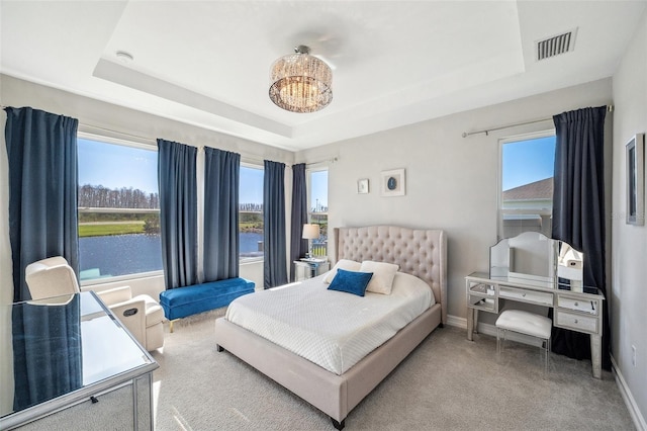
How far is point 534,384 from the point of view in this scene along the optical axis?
7.34 feet

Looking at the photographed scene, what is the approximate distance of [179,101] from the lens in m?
3.08

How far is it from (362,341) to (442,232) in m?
1.88

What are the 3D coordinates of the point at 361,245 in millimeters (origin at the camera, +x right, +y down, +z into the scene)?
(575, 452, 4137)

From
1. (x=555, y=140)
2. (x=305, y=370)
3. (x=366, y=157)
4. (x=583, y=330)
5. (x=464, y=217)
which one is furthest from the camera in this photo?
(x=366, y=157)

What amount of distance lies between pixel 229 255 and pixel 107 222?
1.57 m

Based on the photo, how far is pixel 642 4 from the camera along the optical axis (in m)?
1.67

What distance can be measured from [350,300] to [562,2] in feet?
8.99

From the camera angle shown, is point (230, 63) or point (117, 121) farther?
point (117, 121)

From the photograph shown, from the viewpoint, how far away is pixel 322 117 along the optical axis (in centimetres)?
406

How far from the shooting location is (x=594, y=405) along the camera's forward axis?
6.55 feet

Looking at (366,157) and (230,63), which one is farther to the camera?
(366,157)

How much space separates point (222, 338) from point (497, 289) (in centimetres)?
284

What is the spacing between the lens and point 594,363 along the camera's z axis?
230 centimetres

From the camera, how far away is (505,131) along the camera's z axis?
10.1 feet

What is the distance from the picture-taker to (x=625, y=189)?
2.10 m

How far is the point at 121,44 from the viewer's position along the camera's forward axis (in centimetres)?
231

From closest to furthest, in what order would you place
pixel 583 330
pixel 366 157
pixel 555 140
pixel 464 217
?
pixel 583 330 → pixel 555 140 → pixel 464 217 → pixel 366 157

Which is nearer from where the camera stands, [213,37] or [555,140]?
[213,37]

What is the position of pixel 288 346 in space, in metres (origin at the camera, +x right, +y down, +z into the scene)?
(-0.28, 1.04, 2.17)

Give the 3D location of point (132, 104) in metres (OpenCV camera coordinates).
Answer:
(-2.20, -1.28, 3.15)

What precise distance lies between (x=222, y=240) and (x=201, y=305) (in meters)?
1.03

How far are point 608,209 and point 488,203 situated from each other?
38.1 inches
